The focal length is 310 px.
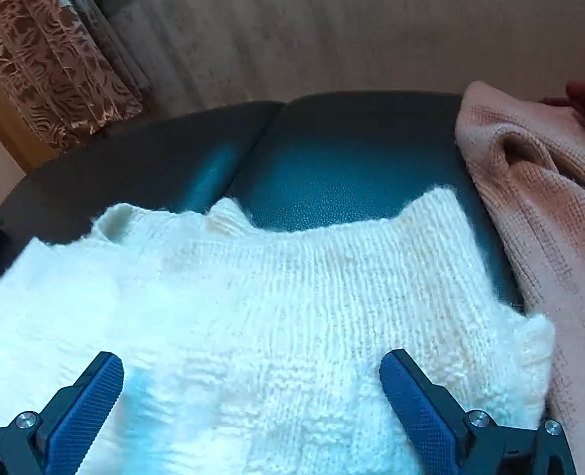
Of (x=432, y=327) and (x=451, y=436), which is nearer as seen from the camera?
(x=451, y=436)

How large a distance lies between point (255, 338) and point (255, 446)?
5.2 cm

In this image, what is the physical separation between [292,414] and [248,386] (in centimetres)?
2.4

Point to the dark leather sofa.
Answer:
[331, 171]

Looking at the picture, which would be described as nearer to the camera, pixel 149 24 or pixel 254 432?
pixel 254 432

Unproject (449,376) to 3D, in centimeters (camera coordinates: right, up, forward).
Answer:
(6.8, -5.7, 11.0)

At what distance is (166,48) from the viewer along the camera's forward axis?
0.560m

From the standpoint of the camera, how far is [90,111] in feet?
1.839

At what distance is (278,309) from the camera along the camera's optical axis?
5.94 inches

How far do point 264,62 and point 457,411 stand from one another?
620mm

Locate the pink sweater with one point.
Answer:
(543, 222)

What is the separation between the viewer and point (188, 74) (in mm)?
604

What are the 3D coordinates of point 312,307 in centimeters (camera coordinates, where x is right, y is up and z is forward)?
(1.0, -3.4, 14.9)

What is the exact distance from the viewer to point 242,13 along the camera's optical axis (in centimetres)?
46.8

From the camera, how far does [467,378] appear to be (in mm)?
105

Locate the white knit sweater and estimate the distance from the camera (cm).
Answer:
(276, 362), 13.2 cm

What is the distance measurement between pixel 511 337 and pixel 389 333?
0.189ft

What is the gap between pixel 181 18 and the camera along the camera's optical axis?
1.630ft

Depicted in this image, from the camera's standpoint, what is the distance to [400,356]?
108 millimetres
